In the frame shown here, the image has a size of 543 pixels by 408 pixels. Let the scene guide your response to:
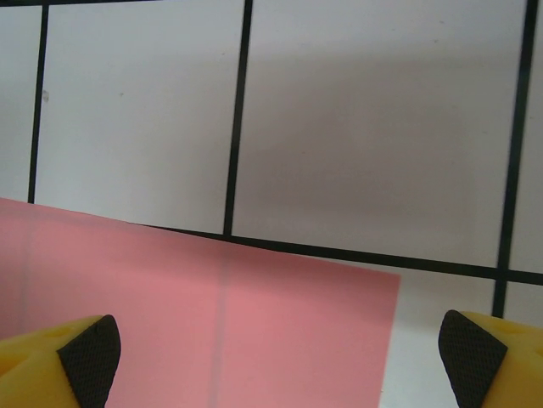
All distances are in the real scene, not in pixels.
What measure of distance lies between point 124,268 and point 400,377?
0.12 m

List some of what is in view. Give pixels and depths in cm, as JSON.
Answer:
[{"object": "sheet", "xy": [213, 323], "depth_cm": 13.7}]

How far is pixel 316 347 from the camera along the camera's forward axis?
0.13 meters

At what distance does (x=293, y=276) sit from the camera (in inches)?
5.10

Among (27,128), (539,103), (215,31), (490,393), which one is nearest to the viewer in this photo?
(490,393)

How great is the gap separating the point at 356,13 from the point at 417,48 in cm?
2.6

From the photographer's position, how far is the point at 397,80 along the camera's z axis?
0.12 meters

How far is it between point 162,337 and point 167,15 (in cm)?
13.7

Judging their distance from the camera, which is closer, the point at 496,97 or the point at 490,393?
the point at 490,393

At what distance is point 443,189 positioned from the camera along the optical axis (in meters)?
0.12

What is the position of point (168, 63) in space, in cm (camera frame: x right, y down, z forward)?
(-4.4, -6.1, 14.1)

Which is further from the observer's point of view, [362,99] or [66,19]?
[66,19]

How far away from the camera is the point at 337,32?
0.410 ft

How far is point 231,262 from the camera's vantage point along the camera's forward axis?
0.444 ft

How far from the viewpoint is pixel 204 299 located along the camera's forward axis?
138mm

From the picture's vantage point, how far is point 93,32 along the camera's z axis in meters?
0.15

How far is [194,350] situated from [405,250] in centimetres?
9.4

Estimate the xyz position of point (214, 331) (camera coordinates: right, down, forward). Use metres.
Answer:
(-0.023, 0.051, 0.137)
